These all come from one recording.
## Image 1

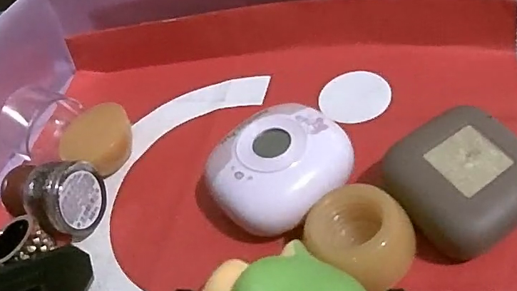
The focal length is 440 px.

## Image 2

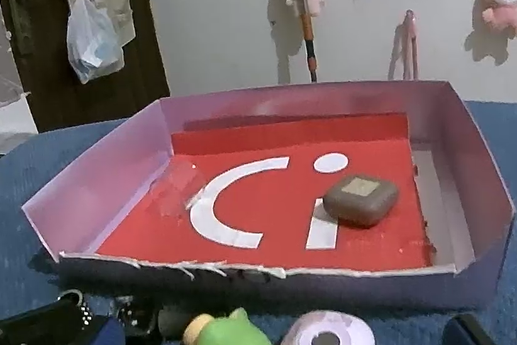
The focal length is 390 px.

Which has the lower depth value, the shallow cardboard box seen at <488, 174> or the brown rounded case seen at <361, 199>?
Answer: The shallow cardboard box.
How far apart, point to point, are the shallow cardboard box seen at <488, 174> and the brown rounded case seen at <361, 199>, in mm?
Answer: About 94 millimeters.
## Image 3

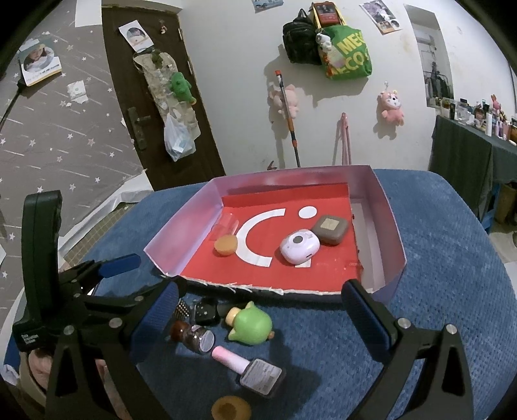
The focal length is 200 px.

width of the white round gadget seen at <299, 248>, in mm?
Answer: About 51 millimeters.
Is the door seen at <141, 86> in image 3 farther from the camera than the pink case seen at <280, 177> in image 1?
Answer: Yes.
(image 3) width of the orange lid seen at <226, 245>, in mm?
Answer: About 37 millimeters.
